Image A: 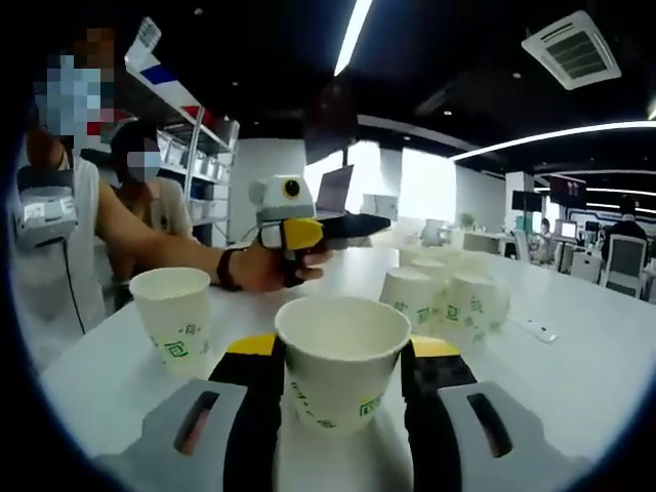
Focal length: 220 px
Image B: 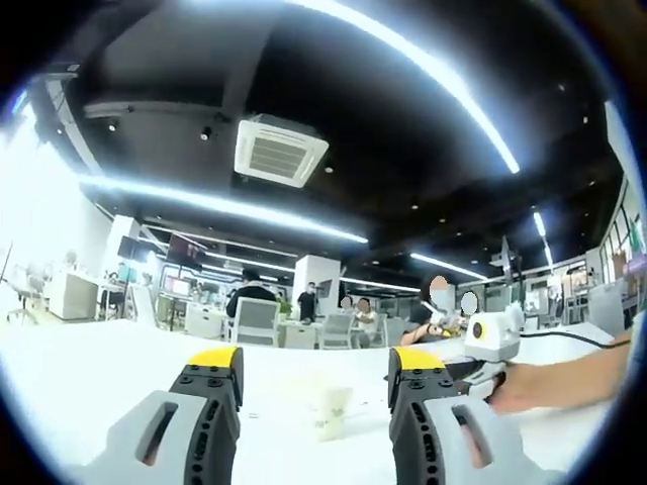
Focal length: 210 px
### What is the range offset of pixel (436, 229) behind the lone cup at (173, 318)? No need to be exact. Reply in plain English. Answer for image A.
My estimate is 3.28 meters.

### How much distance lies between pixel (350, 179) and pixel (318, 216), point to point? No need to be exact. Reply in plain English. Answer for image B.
1.27 meters or so.

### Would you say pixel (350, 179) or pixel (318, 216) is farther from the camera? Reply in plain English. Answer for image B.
Farther: pixel (318, 216)

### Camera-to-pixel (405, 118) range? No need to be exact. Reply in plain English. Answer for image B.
Somewhere near 1.80 meters.

